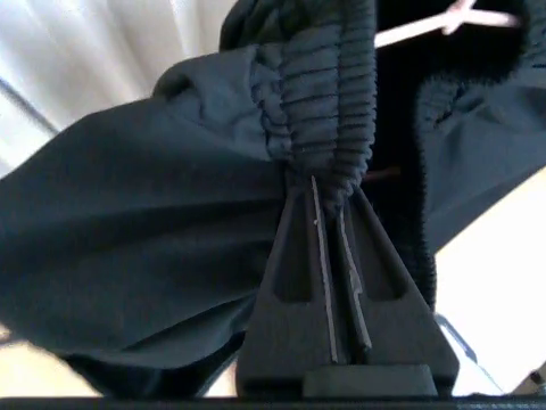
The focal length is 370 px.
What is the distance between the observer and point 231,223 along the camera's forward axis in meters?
0.16

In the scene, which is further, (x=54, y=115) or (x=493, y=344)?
(x=493, y=344)

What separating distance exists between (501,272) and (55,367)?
4.507ft

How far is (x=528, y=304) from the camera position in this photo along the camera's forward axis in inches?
45.06

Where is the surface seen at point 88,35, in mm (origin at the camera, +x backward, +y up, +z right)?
(-675, 299, -326)

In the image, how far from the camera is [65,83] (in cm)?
75.1

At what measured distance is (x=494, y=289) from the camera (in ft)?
3.81

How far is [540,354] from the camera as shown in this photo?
1098 millimetres

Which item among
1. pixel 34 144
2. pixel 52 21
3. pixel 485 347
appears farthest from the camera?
pixel 485 347

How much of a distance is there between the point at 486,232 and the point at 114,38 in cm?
121.9

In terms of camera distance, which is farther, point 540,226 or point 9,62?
point 540,226

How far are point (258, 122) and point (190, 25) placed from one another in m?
0.85

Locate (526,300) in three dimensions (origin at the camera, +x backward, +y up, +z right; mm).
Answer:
(-1150, -309, 822)

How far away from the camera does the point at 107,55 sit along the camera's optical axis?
2.435 ft

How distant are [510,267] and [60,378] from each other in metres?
1.40

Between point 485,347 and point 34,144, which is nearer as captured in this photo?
point 34,144

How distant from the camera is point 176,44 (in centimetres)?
88.4

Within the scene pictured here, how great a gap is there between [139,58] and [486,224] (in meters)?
1.17

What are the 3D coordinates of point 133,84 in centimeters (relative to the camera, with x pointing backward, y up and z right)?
(-87.0, 27.5, -31.8)

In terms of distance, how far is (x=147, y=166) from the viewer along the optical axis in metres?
0.14

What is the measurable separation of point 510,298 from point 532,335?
0.12 meters

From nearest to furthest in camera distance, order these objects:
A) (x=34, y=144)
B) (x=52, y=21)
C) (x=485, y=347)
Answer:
1. (x=52, y=21)
2. (x=34, y=144)
3. (x=485, y=347)

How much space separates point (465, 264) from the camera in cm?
118.6
